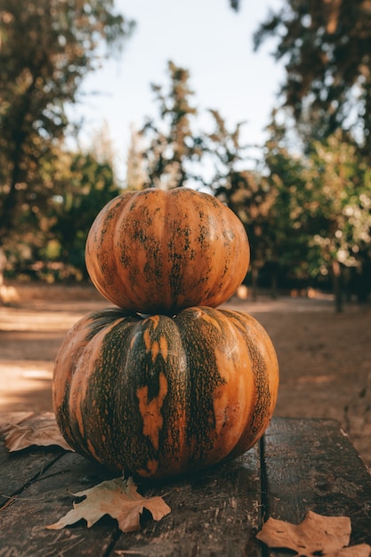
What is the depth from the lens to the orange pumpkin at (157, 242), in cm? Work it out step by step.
Edge pixels: (85, 249), (249, 249)
True size parallel to the image plane ≈ 20.5 cm
Apparent size = 249 - 85 = 164 px
Focal length ≈ 530 px
Depth = focal length * true size / apparent size = 530 * 20.5 / 164 = 66.2 cm
